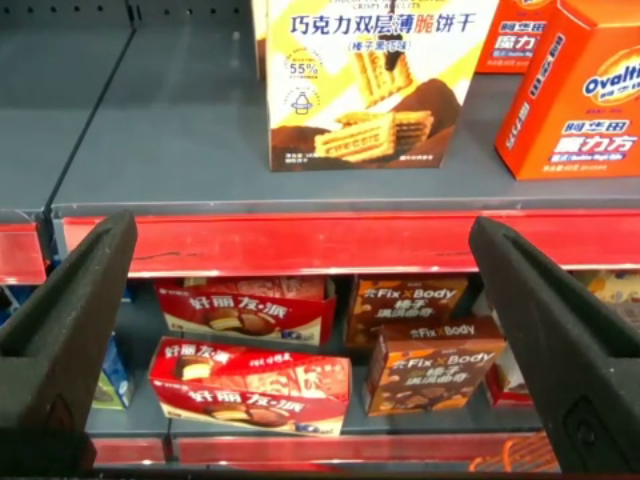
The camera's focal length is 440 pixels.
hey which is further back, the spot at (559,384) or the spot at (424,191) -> spot at (424,191)
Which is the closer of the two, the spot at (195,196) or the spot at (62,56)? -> spot at (195,196)
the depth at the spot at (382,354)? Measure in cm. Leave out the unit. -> 53.6
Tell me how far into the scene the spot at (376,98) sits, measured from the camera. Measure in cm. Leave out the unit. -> 27.5
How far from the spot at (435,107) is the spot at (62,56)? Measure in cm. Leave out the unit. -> 36.7
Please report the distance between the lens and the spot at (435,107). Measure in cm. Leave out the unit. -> 28.4
